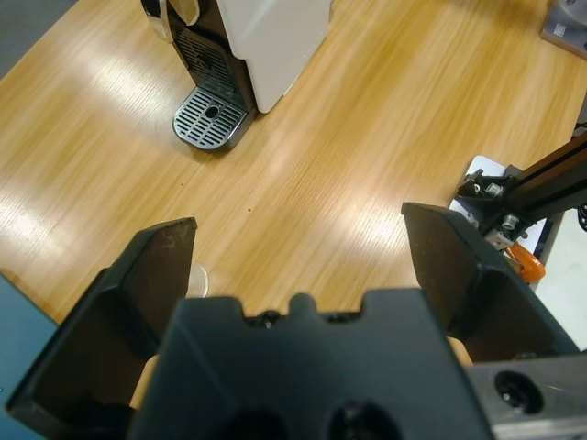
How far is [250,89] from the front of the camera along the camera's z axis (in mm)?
334

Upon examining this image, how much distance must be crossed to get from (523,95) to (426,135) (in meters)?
0.16

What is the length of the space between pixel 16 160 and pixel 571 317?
2.492 feet

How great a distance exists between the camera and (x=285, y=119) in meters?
0.38

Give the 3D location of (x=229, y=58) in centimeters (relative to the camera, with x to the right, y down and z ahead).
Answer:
(-7.1, -18.3, 27.7)

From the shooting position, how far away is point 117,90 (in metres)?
0.40

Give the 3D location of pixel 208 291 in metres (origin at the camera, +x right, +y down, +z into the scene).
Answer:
(-0.111, 0.065, 0.333)

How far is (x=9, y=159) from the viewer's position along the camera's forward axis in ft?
1.24

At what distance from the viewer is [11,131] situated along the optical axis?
1.274ft

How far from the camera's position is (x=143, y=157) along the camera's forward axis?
37.5 centimetres

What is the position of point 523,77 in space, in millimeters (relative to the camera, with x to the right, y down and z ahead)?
(330, -237, 393)

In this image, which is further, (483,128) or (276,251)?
(483,128)

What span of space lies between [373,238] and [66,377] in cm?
32.0

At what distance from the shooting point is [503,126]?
375 millimetres

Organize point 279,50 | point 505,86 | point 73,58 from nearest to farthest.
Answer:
point 279,50 → point 505,86 → point 73,58

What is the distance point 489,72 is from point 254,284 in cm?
45.4

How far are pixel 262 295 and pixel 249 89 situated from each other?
0.827 feet

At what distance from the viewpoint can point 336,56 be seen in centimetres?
40.7

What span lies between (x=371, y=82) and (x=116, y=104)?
0.37 metres

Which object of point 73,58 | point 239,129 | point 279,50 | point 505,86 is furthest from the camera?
point 73,58

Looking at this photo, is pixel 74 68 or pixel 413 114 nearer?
pixel 413 114

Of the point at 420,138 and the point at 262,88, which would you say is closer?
the point at 262,88

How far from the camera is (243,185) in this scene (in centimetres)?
36.3
